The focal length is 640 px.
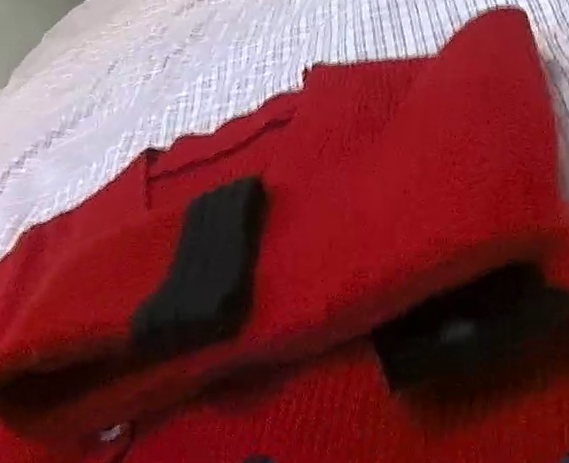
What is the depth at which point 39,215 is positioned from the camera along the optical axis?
551mm

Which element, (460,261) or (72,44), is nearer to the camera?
(460,261)

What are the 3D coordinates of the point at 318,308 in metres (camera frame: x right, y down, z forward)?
(0.012, 0.026, 0.218)

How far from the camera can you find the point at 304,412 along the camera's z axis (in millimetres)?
208

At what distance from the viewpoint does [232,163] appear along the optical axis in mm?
400

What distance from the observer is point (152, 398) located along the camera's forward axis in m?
0.246

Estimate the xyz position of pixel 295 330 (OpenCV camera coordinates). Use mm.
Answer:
(4, 34, 221)

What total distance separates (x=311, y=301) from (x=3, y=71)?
2884 millimetres

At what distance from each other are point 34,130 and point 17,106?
0.257 m

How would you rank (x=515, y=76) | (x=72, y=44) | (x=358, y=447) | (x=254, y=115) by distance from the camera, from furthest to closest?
1. (x=72, y=44)
2. (x=254, y=115)
3. (x=515, y=76)
4. (x=358, y=447)

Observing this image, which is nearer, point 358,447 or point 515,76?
point 358,447

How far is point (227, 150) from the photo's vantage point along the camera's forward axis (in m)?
0.413

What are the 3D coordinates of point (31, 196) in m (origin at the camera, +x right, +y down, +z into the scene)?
(-0.255, -0.041, 0.607)

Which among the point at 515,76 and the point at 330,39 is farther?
the point at 330,39

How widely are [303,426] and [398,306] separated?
0.051 m

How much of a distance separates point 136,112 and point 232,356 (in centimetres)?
41.5

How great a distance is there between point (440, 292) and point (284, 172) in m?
0.155

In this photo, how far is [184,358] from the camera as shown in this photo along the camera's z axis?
0.243 meters

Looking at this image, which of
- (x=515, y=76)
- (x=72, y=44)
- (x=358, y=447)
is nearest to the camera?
(x=358, y=447)

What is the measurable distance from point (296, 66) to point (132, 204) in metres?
0.154

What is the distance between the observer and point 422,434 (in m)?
0.179

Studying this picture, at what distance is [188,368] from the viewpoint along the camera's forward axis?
9.42 inches

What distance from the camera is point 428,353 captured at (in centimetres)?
18.5
